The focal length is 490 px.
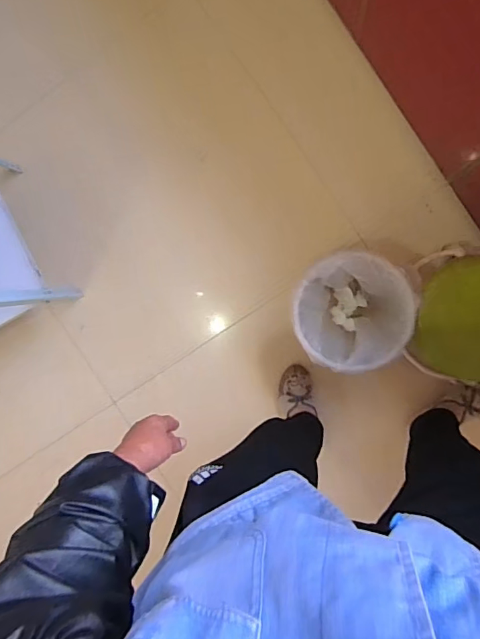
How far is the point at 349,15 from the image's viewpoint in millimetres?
1128

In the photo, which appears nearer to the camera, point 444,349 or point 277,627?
point 277,627

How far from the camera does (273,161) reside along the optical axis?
4.340 ft

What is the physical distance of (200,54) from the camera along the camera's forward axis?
125.2cm

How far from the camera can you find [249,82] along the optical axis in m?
1.269

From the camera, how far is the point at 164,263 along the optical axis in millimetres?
1364

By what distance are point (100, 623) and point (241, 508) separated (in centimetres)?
20.7

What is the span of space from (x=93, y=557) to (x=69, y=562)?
22 millimetres

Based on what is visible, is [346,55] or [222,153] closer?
[346,55]

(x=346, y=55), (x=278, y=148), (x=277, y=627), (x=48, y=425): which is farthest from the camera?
(x=48, y=425)

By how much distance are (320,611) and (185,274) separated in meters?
1.165

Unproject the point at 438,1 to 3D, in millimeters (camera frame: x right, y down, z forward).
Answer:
(326, -525, 804)

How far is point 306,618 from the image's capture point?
0.265 meters

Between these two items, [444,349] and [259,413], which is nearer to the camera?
[444,349]

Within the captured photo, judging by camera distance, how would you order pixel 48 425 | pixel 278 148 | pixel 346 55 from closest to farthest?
pixel 346 55
pixel 278 148
pixel 48 425

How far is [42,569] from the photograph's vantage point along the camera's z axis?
15.37 inches

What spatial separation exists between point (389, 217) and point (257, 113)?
17.44 inches

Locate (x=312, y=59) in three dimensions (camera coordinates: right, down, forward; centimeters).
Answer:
(18.0, -64.9, 121.5)

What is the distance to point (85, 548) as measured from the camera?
1.388ft

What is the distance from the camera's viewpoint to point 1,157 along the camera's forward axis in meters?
1.264

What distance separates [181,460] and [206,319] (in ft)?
1.274

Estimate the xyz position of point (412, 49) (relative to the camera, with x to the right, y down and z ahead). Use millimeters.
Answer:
(346, -542, 978)

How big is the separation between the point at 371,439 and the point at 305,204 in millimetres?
647
